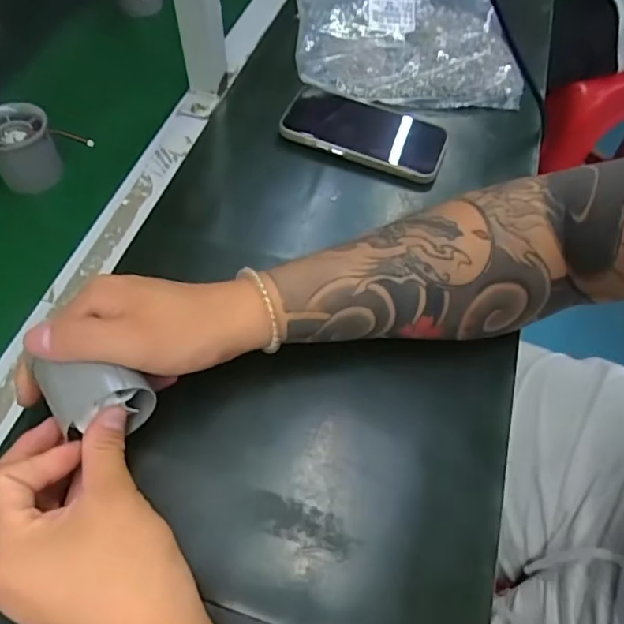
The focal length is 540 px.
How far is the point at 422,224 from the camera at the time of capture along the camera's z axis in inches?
14.01

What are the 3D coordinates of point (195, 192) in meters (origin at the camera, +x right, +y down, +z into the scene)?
(-0.100, -0.103, 0.459)

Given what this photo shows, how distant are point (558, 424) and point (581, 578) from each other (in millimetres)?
136

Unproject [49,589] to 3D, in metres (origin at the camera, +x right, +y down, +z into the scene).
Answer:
(-0.113, 0.119, 0.231)

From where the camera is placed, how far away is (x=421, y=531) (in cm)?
32.5

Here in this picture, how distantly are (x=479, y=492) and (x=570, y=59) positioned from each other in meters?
0.936

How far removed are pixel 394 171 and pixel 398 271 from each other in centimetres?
16.8

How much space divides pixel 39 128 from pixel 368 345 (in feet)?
1.058

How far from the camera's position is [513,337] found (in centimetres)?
38.3

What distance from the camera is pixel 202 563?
0.305 m

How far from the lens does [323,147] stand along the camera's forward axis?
485 millimetres

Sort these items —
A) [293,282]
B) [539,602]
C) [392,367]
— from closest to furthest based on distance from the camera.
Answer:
[293,282]
[392,367]
[539,602]

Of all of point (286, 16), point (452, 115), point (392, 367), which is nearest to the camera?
point (392, 367)

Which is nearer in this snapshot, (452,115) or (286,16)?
(452,115)

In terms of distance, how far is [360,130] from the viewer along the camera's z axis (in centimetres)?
49.8

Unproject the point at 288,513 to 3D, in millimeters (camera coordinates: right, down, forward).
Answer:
(-14, 120, 323)

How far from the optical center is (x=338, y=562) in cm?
31.1

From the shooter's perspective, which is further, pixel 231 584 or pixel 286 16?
pixel 286 16

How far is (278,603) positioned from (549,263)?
26.1cm

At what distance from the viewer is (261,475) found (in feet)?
1.099

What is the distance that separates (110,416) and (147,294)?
0.226 feet

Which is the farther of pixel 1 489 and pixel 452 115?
pixel 452 115

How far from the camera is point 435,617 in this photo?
0.987 ft
